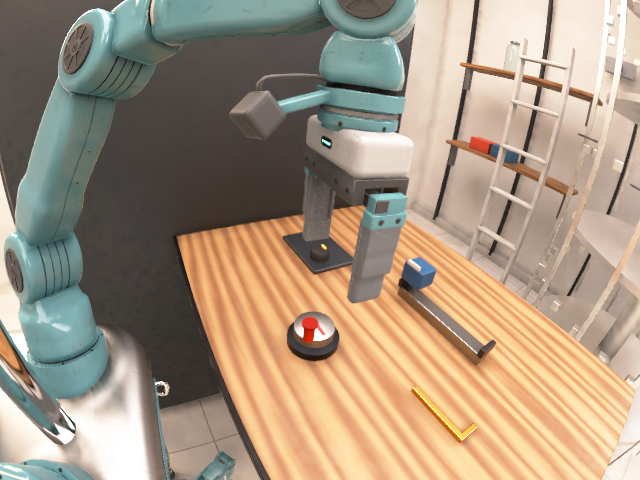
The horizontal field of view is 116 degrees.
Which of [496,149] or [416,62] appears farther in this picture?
[416,62]

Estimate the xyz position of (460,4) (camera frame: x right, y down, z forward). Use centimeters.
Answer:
(137.2, -229.9, 225.4)

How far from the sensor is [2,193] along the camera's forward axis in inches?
52.92

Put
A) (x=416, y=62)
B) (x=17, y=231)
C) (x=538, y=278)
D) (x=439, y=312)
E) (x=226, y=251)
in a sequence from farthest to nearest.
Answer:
(x=416, y=62) → (x=538, y=278) → (x=226, y=251) → (x=439, y=312) → (x=17, y=231)

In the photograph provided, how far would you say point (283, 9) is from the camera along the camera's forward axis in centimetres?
18.2

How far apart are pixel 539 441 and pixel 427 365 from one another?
27.3 centimetres

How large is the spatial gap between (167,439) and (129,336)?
0.966m

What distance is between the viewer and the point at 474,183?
8.952 feet

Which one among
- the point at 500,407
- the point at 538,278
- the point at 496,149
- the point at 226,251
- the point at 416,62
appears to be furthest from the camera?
the point at 416,62

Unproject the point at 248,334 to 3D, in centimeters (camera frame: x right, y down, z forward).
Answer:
(-13.8, 18.3, 58.0)

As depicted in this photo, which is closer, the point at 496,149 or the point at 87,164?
the point at 87,164

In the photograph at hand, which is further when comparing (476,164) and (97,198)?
(476,164)

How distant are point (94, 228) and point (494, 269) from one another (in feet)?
9.378

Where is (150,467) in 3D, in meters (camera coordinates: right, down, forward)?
(-0.220, 0.295, 0.291)

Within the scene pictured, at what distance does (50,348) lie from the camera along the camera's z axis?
0.317 meters

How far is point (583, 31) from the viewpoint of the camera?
4.587ft

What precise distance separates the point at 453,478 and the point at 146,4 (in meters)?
0.685

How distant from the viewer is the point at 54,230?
31.9 centimetres

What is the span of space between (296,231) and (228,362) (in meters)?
0.509

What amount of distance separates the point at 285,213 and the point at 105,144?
59.3 cm

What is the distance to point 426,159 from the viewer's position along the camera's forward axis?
3197mm

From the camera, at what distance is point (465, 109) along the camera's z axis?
261.4 cm

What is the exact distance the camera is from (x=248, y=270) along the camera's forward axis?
75.9cm
